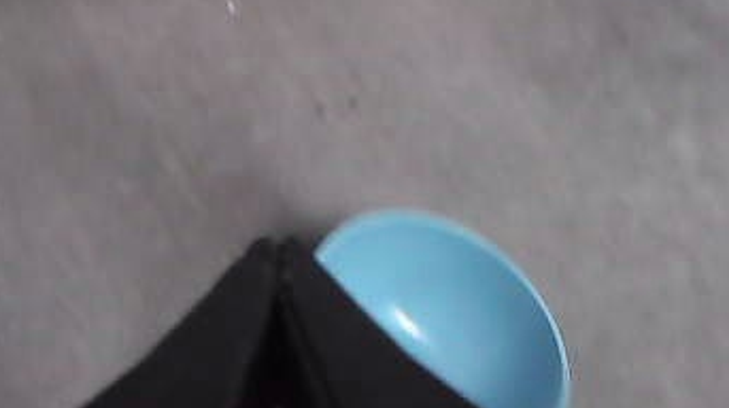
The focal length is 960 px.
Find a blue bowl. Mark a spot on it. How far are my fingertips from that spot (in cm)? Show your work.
Where the fingertips would meet: pixel (282, 307), depth ≈ 12.3 cm
Blue bowl: pixel (462, 309), depth ≈ 46.3 cm
Forward = object depth - fingertip depth = 46.3 - 12.3 = 34.0 cm
Right of the fingertips ≈ 8.9 cm
Down from the fingertips ≈ 8.2 cm
Straight-line distance = √(forward² + right² + down²) = √(34.0² + 8.9² + 8.2²) = 36.1 cm
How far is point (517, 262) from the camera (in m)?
0.52
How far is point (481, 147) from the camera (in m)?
0.57
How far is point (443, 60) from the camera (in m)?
0.61
